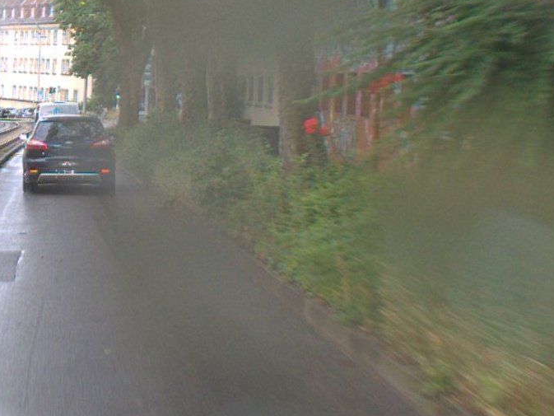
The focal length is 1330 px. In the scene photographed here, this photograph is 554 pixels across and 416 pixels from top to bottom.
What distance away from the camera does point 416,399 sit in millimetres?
7235

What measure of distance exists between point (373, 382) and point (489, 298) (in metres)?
1.18

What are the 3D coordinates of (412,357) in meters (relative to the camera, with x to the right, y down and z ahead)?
(0.75, 0.80, 7.75)

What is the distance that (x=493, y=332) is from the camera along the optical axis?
22.1 feet

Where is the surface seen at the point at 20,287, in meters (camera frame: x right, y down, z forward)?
(-2.11, 0.64, 10.92)

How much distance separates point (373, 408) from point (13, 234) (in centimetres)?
958

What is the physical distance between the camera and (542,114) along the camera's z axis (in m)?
8.79

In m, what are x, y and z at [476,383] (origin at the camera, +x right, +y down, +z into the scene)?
(0.96, 0.81, 6.78)

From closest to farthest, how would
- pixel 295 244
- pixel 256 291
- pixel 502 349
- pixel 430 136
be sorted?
pixel 502 349
pixel 430 136
pixel 256 291
pixel 295 244

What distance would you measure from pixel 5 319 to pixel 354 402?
3.12 m

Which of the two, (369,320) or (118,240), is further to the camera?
(118,240)

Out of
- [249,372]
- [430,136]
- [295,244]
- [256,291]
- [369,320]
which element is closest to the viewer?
[249,372]

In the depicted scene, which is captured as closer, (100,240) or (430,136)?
(430,136)

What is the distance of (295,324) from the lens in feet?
31.1

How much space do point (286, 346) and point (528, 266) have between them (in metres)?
2.44

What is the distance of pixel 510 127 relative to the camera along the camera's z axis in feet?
29.2

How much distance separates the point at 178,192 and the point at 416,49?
12213 millimetres

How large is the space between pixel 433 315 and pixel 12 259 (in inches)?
253

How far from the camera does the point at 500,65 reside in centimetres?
895

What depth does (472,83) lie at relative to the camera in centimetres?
865

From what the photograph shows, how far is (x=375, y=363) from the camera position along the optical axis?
8039 millimetres

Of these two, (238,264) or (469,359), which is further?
(238,264)

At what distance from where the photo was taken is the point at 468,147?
8.95m
